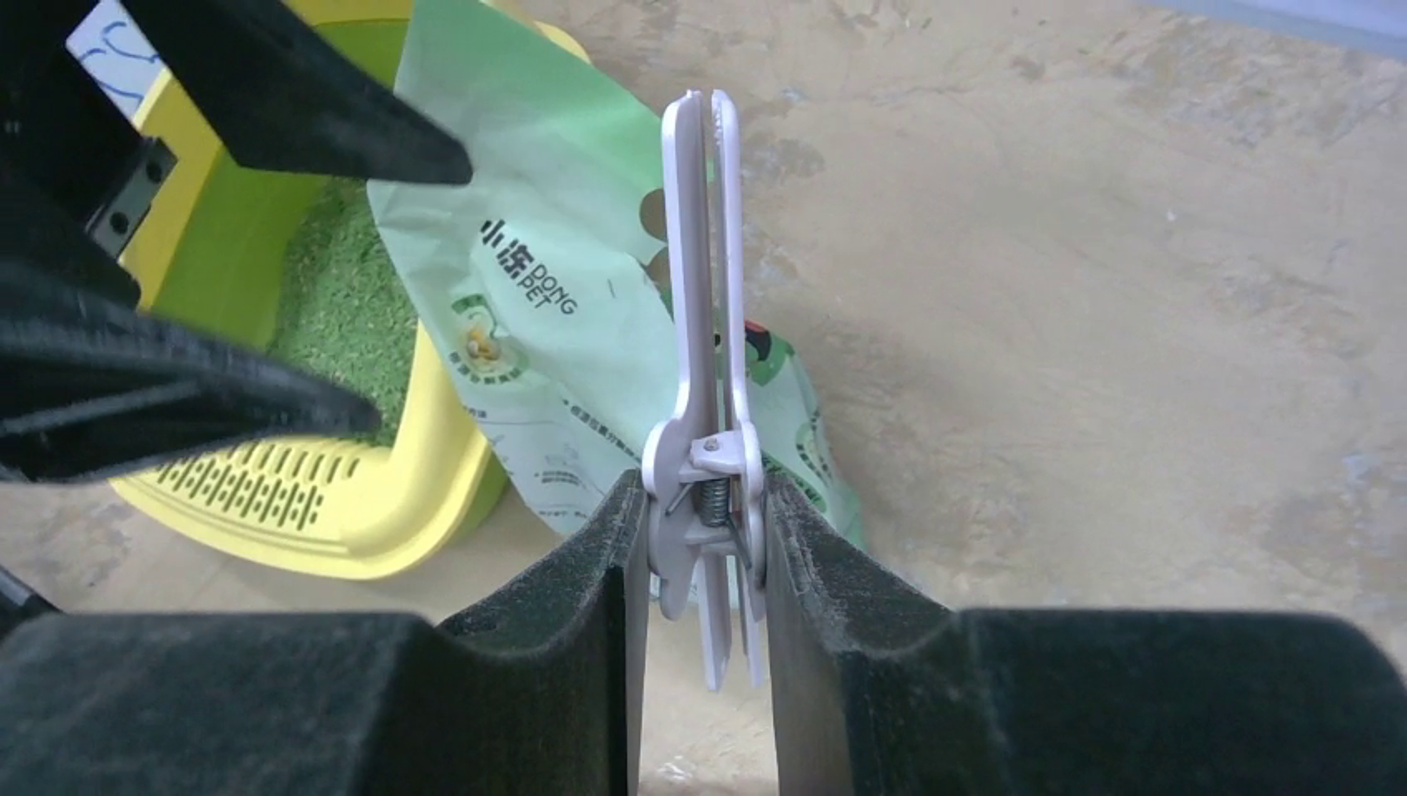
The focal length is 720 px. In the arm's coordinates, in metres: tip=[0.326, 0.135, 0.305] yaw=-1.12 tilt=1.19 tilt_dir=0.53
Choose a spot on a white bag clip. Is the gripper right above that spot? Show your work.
White bag clip: at (704, 332)
Going straight down, the gripper lands at: (709, 482)
Error right in the picture ~ 0.003 m
Error up in the picture ~ 0.025 m
Picture right, in the arm's axes = (cos(yaw), sin(yaw)) = (cos(-1.12), sin(-1.12)) = (0.436, -0.900)
Picture up, in the arm's axes = (-sin(yaw), cos(yaw)) = (0.900, 0.436)
Move = error right * picture right + error up * picture up = 0.003 * (0.436, -0.900) + 0.025 * (0.900, 0.436) = (0.024, 0.008) m
Goal = tip + move = (0.326, 0.135) + (0.024, 0.008) = (0.350, 0.143) m
Distance to move = sqrt(0.024**2 + 0.008**2) = 0.025 m
Lined up (within 0.02 m)? 0.025 >= 0.02, so no
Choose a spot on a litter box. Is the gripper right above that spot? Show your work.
Litter box: at (332, 506)
Going straight down, the gripper lands at: (709, 482)
Error right in the picture ~ -0.252 m
Error up in the picture ~ 0.032 m (as if seen from straight overhead; perspective puts the point's pixel below the landing spot)
Picture right, in the arm's axes = (cos(yaw), sin(yaw)) = (cos(-1.12), sin(-1.12)) = (0.436, -0.900)
Picture up, in the arm's axes = (-sin(yaw), cos(yaw)) = (0.900, 0.436)
Move = error right * picture right + error up * picture up = -0.252 * (0.436, -0.900) + 0.032 * (0.900, 0.436) = (-0.081, 0.241) m
Goal = tip + move = (0.326, 0.135) + (-0.081, 0.241) = (0.245, 0.376) m
Distance to move = sqrt((-0.081)**2 + 0.241**2) = 0.254 m
Lined up (within 0.02 m)? 0.254 >= 0.02, so no
